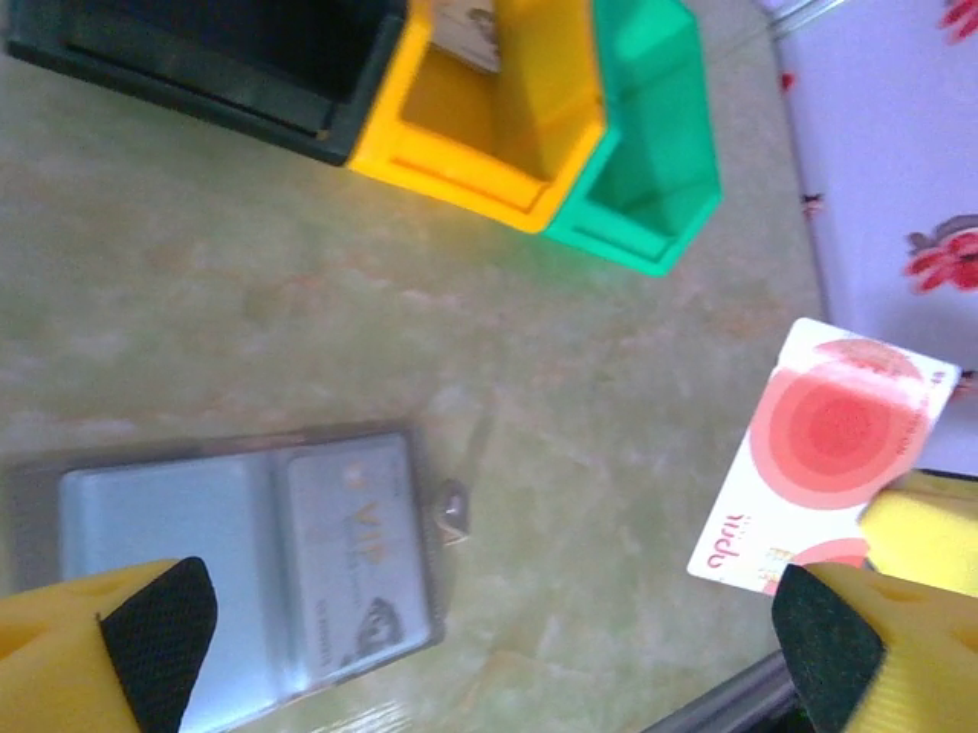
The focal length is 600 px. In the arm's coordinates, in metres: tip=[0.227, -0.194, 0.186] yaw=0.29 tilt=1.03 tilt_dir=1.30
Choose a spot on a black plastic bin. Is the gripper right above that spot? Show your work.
Black plastic bin: at (181, 64)
Spot straight below the gripper: (193, 548)
Offset right in the picture ≈ -0.039 m
Offset up in the picture ≈ 0.165 m
Picture right, in the arm's axes = (cos(yaw), sin(yaw)) = (cos(0.29), sin(0.29)) = (0.958, 0.286)
Picture up, in the arm's axes = (-sin(yaw), cos(yaw)) = (-0.286, 0.958)
Move = offset right × picture right + offset up × picture up = -0.039 × (0.958, 0.286) + 0.165 × (-0.286, 0.958) = (-0.085, 0.147) m
New position = tip + move = (0.227, -0.194) + (-0.085, 0.147) = (0.142, -0.047) m
Distance to move = √((-0.085)² + 0.147²) = 0.170 m
Lined up (within 0.02 m)? 0.170 ≥ 0.02, so no
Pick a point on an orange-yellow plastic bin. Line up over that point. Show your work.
Orange-yellow plastic bin: at (500, 144)
Spot straight below the gripper: (193, 548)
Offset right in the picture ≈ 0.136 m
Offset up in the picture ≈ 0.237 m
Picture right, in the arm's axes = (cos(yaw), sin(yaw)) = (cos(0.29), sin(0.29)) = (0.958, 0.286)
Picture up, in the arm's axes = (-sin(yaw), cos(yaw)) = (-0.286, 0.958)
Move = offset right × picture right + offset up × picture up = 0.136 × (0.958, 0.286) + 0.237 × (-0.286, 0.958) = (0.063, 0.266) m
New position = tip + move = (0.227, -0.194) + (0.063, 0.266) = (0.290, 0.072) m
Distance to move = √(0.063² + 0.266²) = 0.273 m
Lined up before the move (within 0.02 m)? 0.273 ≥ 0.02, so no
